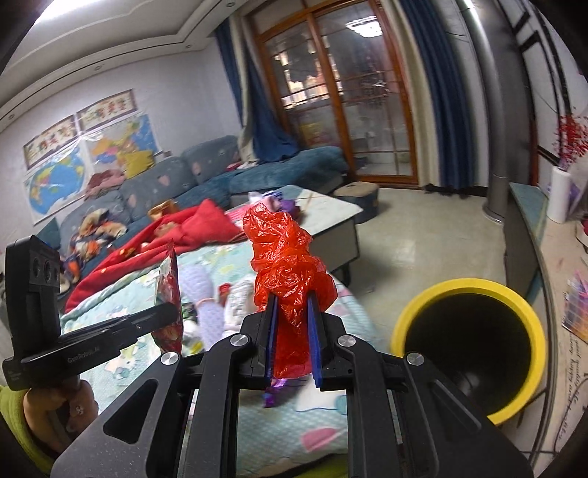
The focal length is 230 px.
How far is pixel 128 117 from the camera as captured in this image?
205.4 cm

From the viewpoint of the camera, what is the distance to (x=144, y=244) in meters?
0.680

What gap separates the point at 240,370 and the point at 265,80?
122.25 inches

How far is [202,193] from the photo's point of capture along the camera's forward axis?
218.1 cm

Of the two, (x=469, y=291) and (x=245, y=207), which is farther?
(x=245, y=207)

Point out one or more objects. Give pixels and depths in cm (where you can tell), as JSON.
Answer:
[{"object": "blue sofa", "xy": [154, 183], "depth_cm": 226.6}, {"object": "TV cabinet", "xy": [525, 220]}, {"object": "crumpled red plastic bag", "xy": [287, 253]}, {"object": "bin", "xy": [467, 285], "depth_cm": 30.8}]

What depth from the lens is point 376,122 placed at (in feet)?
6.639

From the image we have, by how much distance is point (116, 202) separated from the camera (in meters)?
1.949

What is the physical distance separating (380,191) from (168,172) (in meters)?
2.457

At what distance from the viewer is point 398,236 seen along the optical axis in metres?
1.378

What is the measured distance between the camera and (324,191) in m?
2.098

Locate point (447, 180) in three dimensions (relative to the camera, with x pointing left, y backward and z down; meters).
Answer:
(-1.324, -1.549, -0.518)

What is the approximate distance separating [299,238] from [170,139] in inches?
130.15

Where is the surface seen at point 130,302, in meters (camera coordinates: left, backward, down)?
(0.410, -0.449, 0.155)

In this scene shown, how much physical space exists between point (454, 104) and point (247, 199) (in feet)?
6.640

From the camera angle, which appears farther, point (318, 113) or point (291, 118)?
point (291, 118)

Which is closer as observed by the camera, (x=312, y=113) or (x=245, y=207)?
(x=245, y=207)

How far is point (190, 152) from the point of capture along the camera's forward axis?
2661mm
